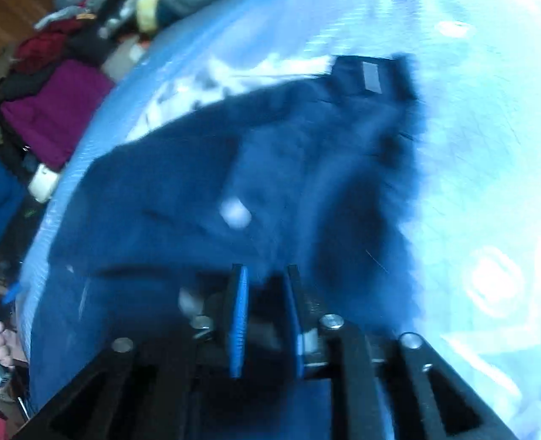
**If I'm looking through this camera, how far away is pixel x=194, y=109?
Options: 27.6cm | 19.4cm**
27.6cm

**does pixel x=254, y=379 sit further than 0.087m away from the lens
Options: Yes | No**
Yes

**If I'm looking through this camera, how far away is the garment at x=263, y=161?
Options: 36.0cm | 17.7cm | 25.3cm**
17.7cm

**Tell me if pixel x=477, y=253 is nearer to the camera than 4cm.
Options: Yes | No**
No

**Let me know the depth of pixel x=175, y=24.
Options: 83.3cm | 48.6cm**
83.3cm

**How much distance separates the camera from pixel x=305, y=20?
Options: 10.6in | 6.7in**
10.6in

